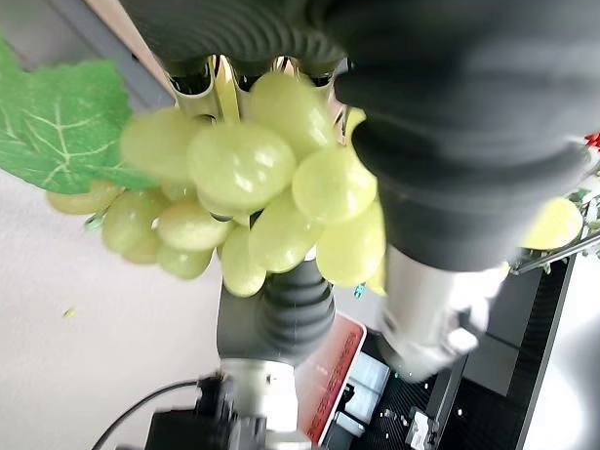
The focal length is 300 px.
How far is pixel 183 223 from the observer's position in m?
0.142

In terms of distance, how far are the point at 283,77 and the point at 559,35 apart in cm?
8.4

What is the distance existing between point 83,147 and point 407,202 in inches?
5.53

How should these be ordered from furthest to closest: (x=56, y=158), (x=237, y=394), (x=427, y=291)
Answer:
(x=237, y=394)
(x=56, y=158)
(x=427, y=291)

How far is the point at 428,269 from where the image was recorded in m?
0.092

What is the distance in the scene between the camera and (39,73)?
12.3cm

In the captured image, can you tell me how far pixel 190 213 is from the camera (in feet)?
0.467

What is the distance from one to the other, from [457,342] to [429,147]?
88 millimetres

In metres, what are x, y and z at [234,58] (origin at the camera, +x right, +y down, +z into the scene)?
(-0.017, -0.044, 0.085)

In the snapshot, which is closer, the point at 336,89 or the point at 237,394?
the point at 336,89

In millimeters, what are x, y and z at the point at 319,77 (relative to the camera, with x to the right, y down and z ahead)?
(7, -53, 113)

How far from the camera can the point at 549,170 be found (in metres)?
0.059

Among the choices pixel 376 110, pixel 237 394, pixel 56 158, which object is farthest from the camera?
pixel 237 394

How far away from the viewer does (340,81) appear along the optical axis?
0.067 m

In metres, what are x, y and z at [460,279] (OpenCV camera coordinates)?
(0.048, 0.016, 0.090)

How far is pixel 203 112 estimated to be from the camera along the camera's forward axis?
119mm

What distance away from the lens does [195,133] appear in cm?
11.6

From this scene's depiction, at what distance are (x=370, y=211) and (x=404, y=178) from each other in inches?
2.04

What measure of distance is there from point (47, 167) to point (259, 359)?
7.58 inches

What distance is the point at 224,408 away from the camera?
209mm

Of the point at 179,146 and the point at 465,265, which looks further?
the point at 179,146

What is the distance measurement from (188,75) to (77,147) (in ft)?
0.240
